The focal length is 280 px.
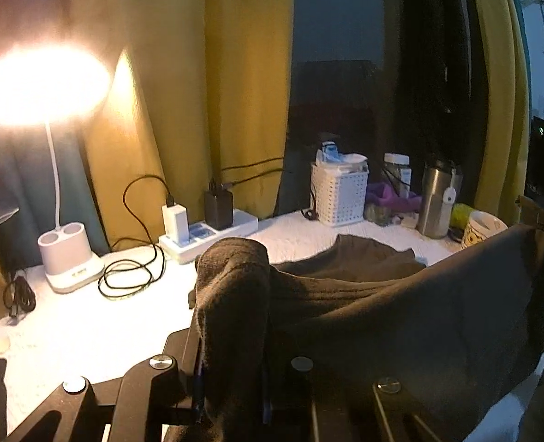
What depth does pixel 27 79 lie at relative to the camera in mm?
212

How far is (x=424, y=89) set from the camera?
93.4cm

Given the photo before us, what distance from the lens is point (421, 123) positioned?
3.274 ft

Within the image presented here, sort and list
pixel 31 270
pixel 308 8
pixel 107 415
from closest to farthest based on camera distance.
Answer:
pixel 107 415 < pixel 31 270 < pixel 308 8

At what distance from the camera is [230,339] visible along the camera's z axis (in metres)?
0.082

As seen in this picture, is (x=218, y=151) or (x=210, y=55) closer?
(x=210, y=55)

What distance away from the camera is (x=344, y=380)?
0.071 m

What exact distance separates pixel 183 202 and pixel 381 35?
950 millimetres

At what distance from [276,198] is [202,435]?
0.542m

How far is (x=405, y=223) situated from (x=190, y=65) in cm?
53.8

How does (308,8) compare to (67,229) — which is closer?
(67,229)

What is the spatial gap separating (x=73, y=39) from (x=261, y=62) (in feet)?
0.993

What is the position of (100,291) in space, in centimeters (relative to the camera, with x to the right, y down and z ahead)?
(-25.5, 10.6, 35.8)

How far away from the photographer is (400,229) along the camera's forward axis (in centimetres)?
58.2

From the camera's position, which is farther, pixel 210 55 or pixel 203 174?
pixel 203 174

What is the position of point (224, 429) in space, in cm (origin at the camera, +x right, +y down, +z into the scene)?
(-1.3, 6.9, 7.4)

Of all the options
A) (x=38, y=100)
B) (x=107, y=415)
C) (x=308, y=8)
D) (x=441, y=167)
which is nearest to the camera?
(x=107, y=415)

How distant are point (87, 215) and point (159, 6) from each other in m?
0.367

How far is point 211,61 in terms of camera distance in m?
0.426

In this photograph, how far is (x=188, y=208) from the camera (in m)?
0.510

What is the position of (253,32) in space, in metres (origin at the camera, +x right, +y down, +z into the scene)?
(-0.019, -0.313, 0.393)

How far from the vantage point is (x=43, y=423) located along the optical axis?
0.038 m

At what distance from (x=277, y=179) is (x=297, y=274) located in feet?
0.784
